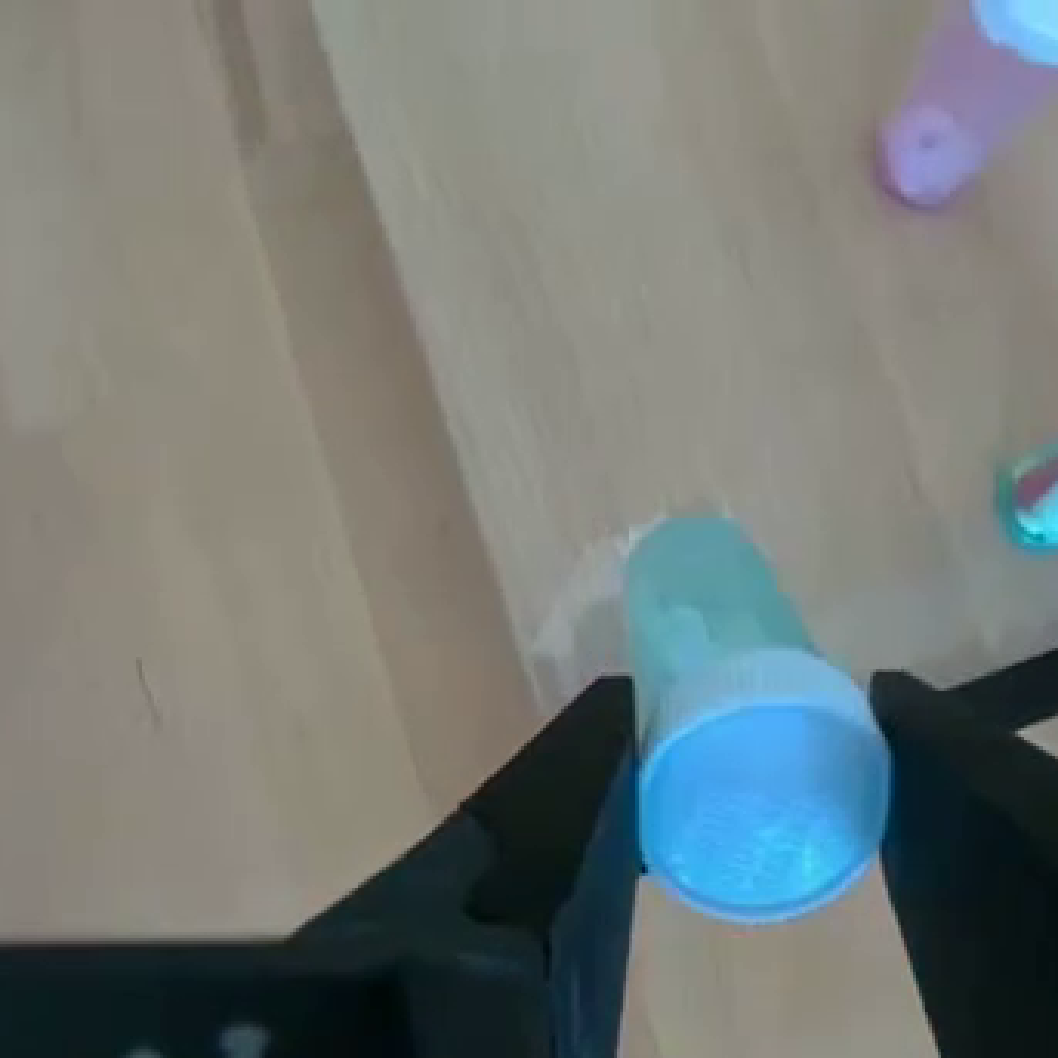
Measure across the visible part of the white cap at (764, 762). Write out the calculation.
Real span ≈ 2.6 cm
Endpoints: (764, 649), (764, 920)
Apparent span = 920 - 649 = 271 px
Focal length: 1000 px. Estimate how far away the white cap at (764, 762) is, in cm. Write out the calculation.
Distance from the camera = focal length * real span / apparent span = 1000 * 2.6 / 271 = 9.6 cm
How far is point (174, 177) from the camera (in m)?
0.352
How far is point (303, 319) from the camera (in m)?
0.352
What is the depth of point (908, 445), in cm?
21.9
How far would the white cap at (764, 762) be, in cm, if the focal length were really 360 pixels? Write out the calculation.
Distance from the camera = focal length * real span / apparent span = 360 * 2.6 / 271 = 3.5 cm
